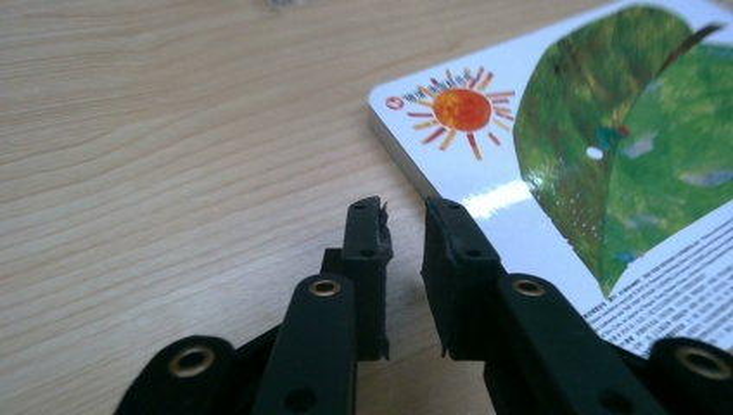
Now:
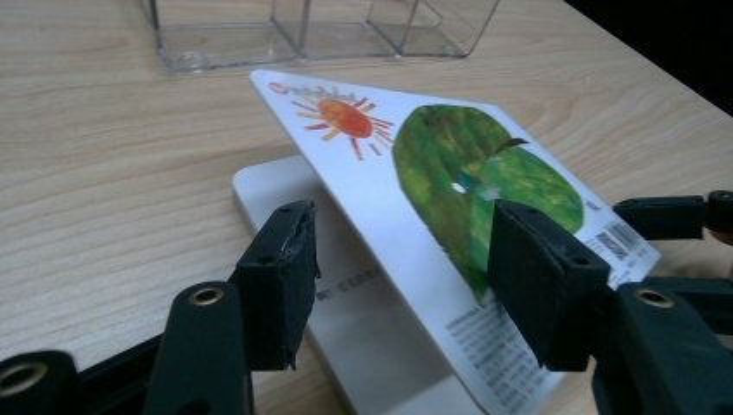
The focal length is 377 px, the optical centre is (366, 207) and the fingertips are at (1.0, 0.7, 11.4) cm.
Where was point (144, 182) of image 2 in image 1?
[265, 118]
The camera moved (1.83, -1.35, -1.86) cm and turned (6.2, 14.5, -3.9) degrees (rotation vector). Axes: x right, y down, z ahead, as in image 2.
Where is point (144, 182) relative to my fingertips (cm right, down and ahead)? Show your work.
In image 1: (265, 118)
Lens distortion: small
Corrected for the turn = (265, 118) rotated by (-6.2, -14.5, 3.9) degrees = (162, 143)
Disparity in y = 143 − 182 = -39 px
Pixels from centre = 143 − 207 = -64 px
Depth = (focal length × move down − pixels from centre × move ahead) ÷ disparity = (377 × (-1.35) − (-64) × (-1.86)) ÷ (-39) = (-508.95 − 119.04) ÷ (-39) = -627.99 ÷ (-39) = 16.1 cm
Right of the camera = (x − centre x) × depth ÷ focal length = (144 − 366) × 16.1 ÷ 377 = -9.5 cm
Down from the camera = (y − centre y) × depth ÷ focal length = (182 − 207) × 16.1 ÷ 377 = -1.1 cm
From the fingertips = (right, down, depth) − fingertips = (-9.5, -1.1, 16.1) − (1.0, 0.7, 11.4) = (-10.5, -1.8, 4.7) cm
Between the fingers? no
